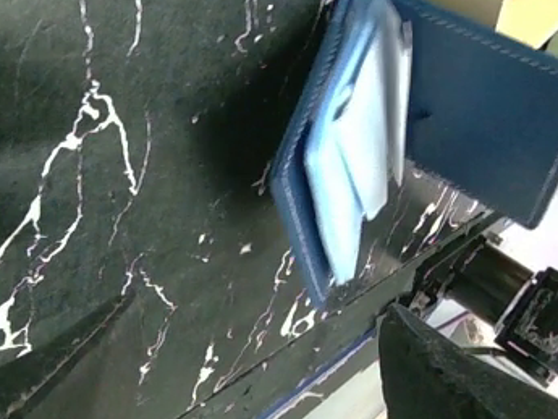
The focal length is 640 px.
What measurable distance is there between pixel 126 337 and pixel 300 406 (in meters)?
0.35

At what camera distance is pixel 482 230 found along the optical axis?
1.959 ft

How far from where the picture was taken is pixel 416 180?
0.37 m

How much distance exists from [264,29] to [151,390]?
0.15 metres

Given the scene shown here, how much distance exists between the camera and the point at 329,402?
522 millimetres

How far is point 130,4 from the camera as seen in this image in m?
0.14

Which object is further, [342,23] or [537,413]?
[342,23]

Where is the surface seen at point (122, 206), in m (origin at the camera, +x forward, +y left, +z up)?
(0.176, 0.044, 0.001)

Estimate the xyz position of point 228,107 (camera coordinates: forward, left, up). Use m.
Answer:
(0.189, 0.015, 0.030)

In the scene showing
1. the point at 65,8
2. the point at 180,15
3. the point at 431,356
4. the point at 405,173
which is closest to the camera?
the point at 431,356

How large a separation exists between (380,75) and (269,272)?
11.4 cm

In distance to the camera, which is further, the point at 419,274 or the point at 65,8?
the point at 419,274

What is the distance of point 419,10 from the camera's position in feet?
0.62

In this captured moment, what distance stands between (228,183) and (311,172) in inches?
1.51

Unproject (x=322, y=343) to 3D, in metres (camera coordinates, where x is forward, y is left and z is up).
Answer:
(0.418, -0.029, -0.089)

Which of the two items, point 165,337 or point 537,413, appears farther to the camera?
point 165,337

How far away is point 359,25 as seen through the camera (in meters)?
0.18

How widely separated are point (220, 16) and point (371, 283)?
0.29m

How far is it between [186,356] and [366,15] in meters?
0.15

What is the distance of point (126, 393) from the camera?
0.423 feet

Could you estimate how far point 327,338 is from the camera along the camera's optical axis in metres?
0.42

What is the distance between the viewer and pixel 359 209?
0.732ft

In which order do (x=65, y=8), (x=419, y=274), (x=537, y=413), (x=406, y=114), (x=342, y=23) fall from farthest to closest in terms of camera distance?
(x=419, y=274)
(x=406, y=114)
(x=342, y=23)
(x=65, y=8)
(x=537, y=413)
